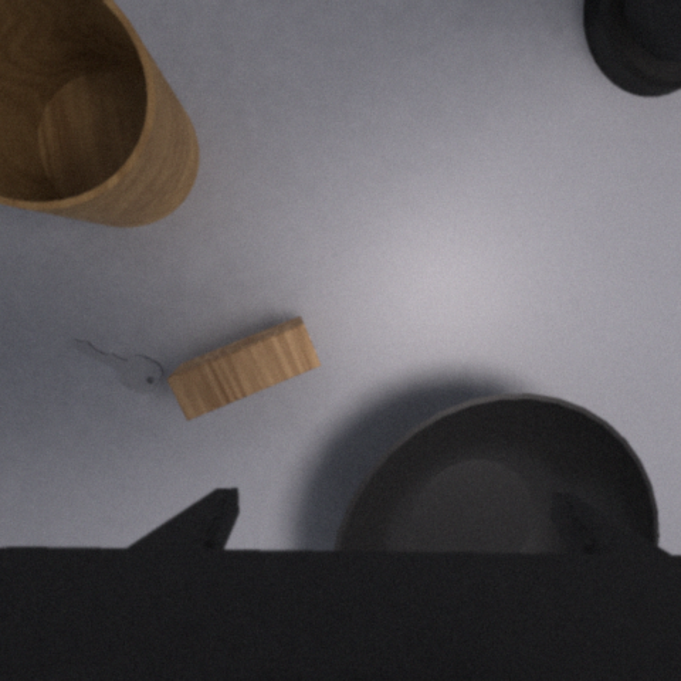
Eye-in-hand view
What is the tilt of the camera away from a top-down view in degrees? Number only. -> 11
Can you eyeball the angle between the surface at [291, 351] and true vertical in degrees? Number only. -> 90
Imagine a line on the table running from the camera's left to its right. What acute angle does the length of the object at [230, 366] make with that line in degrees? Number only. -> 22
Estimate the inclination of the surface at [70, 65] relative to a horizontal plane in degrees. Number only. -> 90
